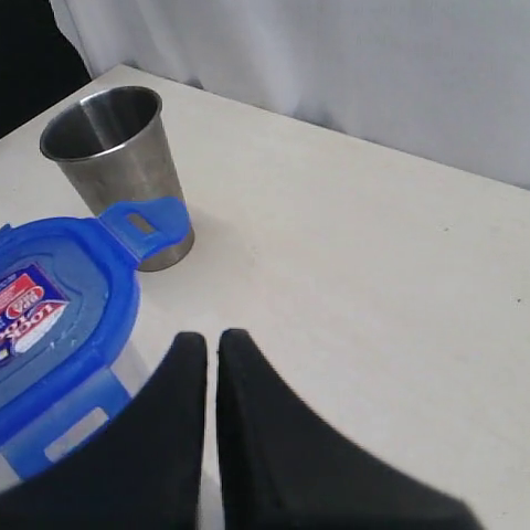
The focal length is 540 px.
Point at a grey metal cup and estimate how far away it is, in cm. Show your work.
Pixel: (130, 146)
Endpoints: (58, 165), (166, 140)
Size in the image = √((166 − 58)² + (165 − 140)²) = 111 px
Physical size ≈ 7.2 cm
Depth = focal length × physical size / size in the image = 540 × 7.2 / 111 = 35.0 cm
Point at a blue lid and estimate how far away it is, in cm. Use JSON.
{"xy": [14, 322], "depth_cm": 16.9}
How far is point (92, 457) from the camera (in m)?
0.07
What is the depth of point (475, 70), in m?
0.36
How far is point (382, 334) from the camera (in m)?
0.33
